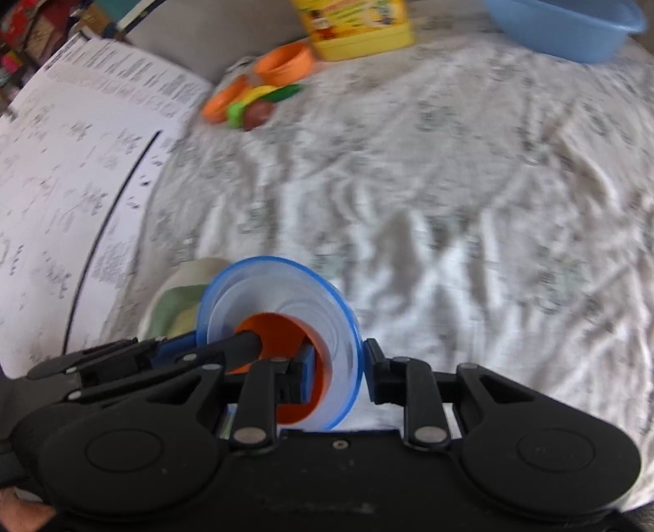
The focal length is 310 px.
Input: So how far away from us is pixel [236, 356] in this picture (m)?
Output: 0.139 m.
Input: Taking depth into account, what's the distance between pixel [320, 25] and pixel [236, 356] (m)?
Output: 0.438 m.
Input: Determine the distance from pixel [562, 480] to pixel [536, 128]. (Unit: m)
Output: 0.302 m.
Input: Of the two, pixel [320, 25] and pixel [159, 183], which one is farther back?
Output: Pixel [159, 183].
